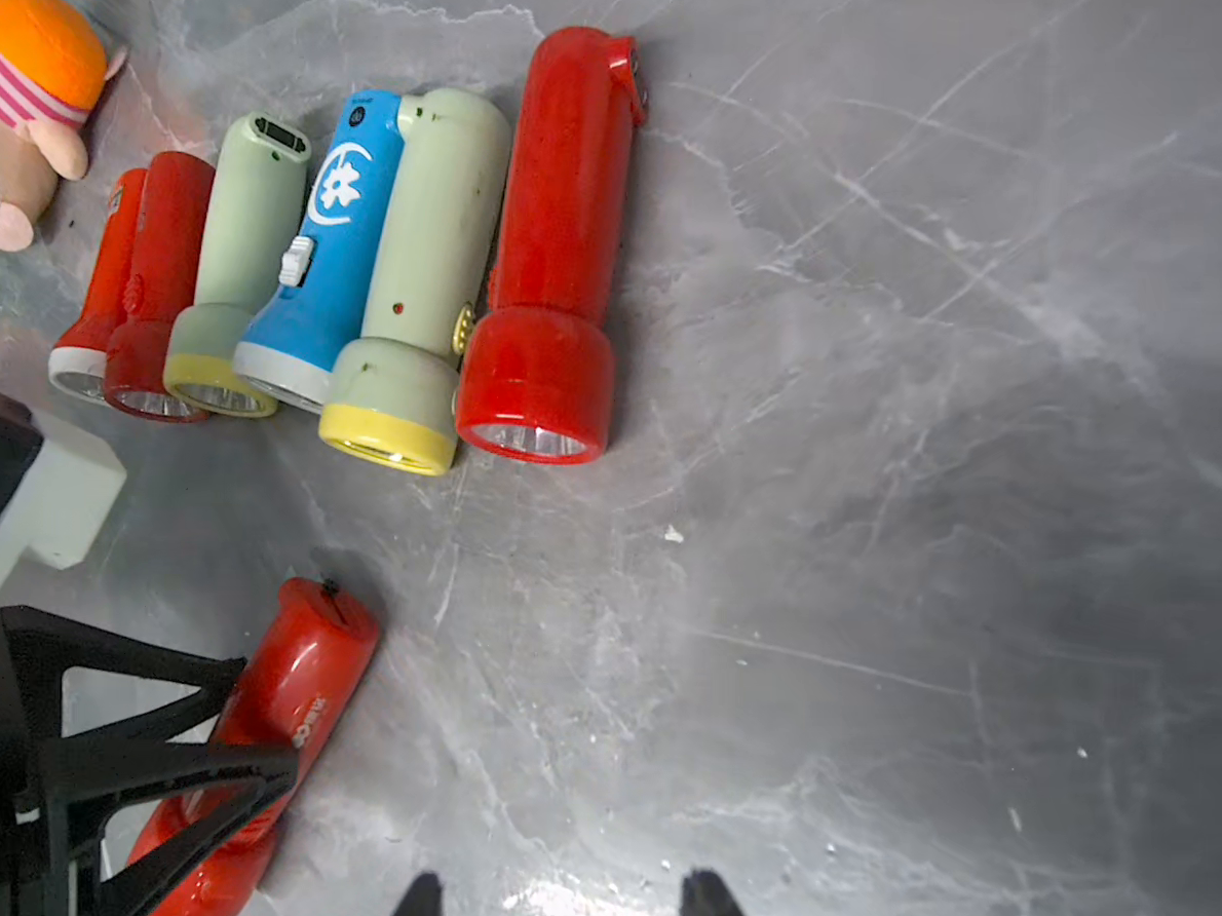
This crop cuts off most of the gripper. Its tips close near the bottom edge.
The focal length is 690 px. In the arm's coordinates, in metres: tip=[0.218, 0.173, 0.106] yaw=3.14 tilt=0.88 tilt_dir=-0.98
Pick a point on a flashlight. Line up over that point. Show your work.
Flashlight: pixel (274, 729)
Spot straight below the gripper: (770, 812)
Offset right in the image ≈ -0.162 m
Offset up in the image ≈ 0.015 m
Image right, in the arm's axes = (cos(yaw), sin(yaw)) = (cos(3.14), sin(3.14)) = (-1.000, 0.002)
Image up, in the arm's axes = (-sin(yaw), cos(yaw)) = (-0.002, -1.000)
Move = offset right × image right + offset up × image up = -0.162 × (-1.000, 0.002) + 0.015 × (-0.002, -1.000) = (0.162, -0.015) m
Target = tip + move = (0.218, 0.173) + (0.162, -0.015) = (0.380, 0.158) m
Length of the move = √(0.162² + (-0.015)²) = 0.163 m
Lined up to begin with (within 0.02 m)? 0.163 ≥ 0.02, so no
